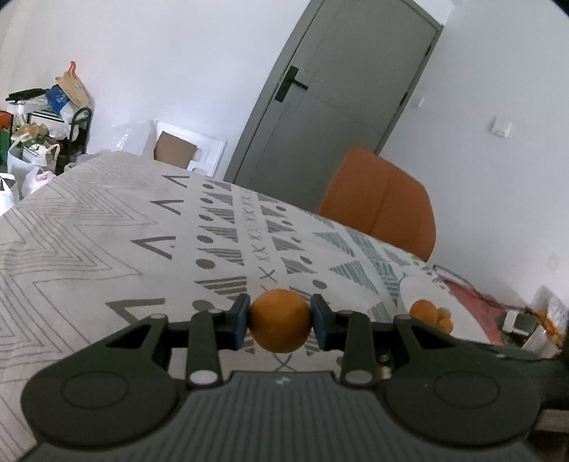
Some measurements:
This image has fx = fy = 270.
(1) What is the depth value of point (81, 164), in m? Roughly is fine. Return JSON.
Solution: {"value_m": 0.28}
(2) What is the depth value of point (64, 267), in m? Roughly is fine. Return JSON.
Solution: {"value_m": 0.15}
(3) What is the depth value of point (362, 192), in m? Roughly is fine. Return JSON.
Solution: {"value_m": 0.74}
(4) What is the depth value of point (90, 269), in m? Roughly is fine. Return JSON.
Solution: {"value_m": 0.17}
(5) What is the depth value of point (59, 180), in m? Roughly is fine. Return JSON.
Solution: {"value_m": 0.23}
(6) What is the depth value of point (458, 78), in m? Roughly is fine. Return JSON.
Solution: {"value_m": 1.07}
